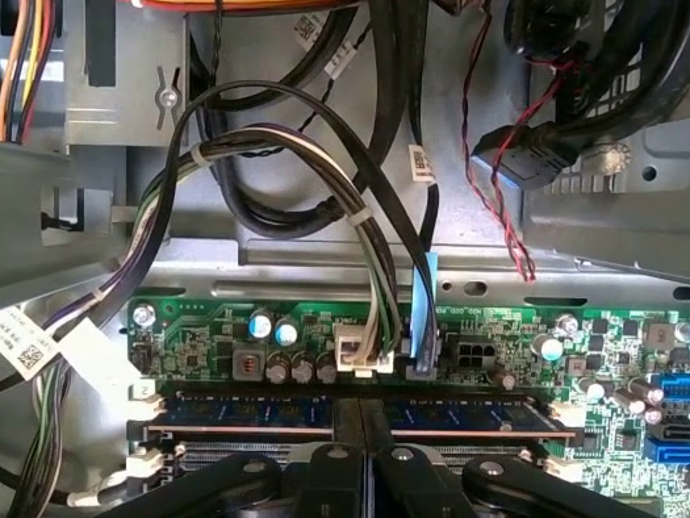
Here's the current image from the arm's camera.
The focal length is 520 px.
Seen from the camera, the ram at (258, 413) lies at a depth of 0.18 metres.
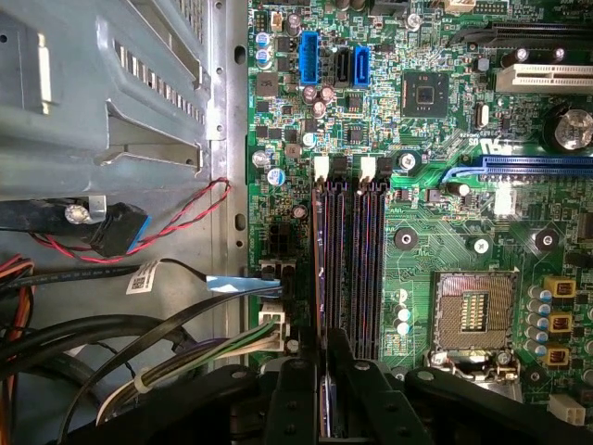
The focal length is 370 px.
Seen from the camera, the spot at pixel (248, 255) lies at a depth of 0.19 metres.
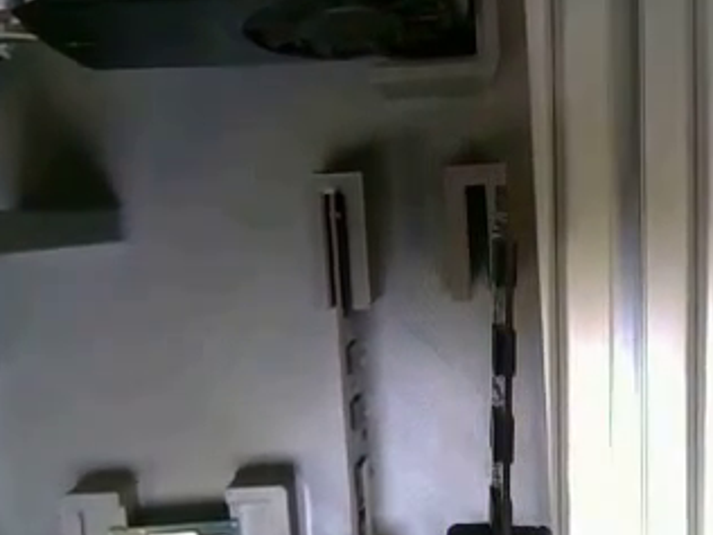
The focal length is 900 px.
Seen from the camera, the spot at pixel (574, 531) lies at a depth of 0.25 metres.
